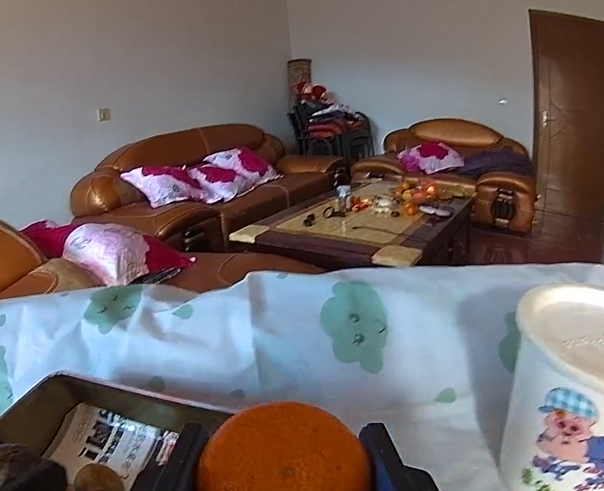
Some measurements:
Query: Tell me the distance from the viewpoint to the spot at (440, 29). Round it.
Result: 367 cm, roughly.
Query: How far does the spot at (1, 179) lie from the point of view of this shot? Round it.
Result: Its depth is about 199 cm.
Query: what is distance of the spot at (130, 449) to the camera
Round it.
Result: Maybe 21 cm.
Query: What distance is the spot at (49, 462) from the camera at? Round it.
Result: The camera is 13 cm from the spot at (49, 462).
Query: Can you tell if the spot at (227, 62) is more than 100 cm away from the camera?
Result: yep
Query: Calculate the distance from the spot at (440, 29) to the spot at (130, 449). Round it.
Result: Somewhere around 447 cm.
